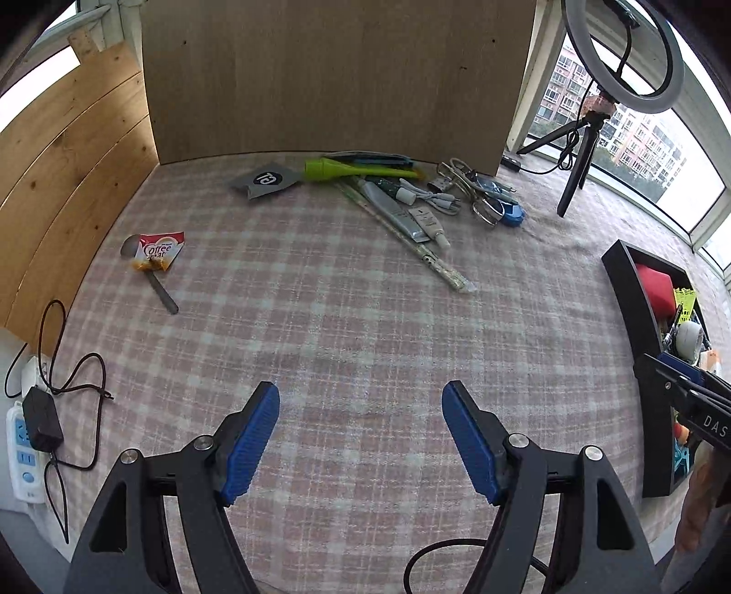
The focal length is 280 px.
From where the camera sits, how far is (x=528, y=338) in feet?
0.771

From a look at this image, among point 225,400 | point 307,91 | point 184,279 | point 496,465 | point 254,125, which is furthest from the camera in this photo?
point 254,125

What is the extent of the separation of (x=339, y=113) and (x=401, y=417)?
358 millimetres

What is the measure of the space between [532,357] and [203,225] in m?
0.375

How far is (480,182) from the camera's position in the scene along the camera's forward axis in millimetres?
317

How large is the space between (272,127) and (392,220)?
0.227 m

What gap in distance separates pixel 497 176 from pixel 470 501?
41.5cm

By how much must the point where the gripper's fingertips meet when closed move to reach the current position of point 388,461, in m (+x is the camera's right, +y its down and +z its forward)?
(0.020, 0.076, 0.054)

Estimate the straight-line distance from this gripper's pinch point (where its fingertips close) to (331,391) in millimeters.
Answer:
84

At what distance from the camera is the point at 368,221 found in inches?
11.32

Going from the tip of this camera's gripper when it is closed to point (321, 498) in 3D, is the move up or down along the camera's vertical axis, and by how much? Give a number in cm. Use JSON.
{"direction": "down", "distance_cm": 10.2}

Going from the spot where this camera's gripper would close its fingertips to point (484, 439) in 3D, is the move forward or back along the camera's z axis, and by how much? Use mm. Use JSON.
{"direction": "back", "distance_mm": 58}

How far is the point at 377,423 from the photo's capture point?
197 millimetres

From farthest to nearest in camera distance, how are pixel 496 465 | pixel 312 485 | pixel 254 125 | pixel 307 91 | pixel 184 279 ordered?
pixel 254 125, pixel 307 91, pixel 184 279, pixel 312 485, pixel 496 465

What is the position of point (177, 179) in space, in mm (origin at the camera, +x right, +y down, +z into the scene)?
(-277, -197, 322)

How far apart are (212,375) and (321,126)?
1.080 feet

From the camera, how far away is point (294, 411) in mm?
198

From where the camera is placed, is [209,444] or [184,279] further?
[184,279]

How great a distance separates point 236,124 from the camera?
308 mm

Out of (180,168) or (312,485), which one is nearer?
(312,485)

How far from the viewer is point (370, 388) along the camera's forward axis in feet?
0.687

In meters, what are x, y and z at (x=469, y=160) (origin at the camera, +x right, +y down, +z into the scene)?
(0.153, -0.212, 0.337)

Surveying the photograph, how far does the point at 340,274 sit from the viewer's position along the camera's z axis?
0.835 feet

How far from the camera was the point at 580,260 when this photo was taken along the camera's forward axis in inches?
11.45

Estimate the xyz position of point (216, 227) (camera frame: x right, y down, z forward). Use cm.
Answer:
(-16.4, -9.3, 27.7)

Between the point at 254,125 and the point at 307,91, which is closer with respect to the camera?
the point at 307,91

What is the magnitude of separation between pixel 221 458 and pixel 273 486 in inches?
5.47
